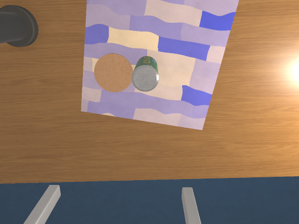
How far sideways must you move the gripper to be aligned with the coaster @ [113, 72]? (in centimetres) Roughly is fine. That's 8 centimetres left.
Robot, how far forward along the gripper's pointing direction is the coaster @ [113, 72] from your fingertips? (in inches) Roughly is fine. Around 17 inches to go.
